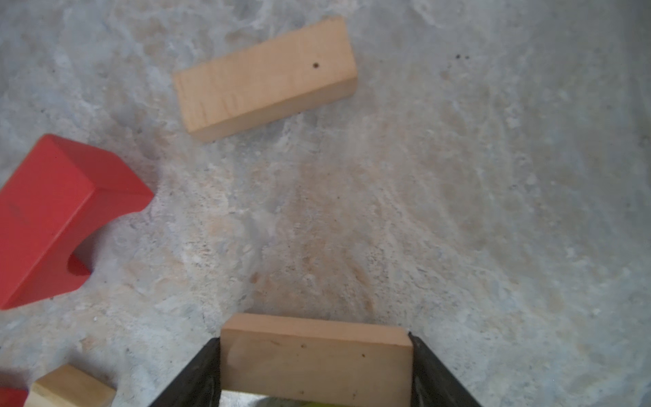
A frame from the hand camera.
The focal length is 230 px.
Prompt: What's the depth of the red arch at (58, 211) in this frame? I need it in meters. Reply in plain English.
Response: Looks like 0.080 m.

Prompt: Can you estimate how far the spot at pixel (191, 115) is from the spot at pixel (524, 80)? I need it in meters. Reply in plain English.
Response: About 0.146 m.

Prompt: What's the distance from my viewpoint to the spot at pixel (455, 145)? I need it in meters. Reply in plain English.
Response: 0.109 m.

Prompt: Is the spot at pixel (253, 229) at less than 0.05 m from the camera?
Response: No.

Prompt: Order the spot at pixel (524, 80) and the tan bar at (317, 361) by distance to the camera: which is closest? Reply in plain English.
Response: Looks like the tan bar at (317, 361).

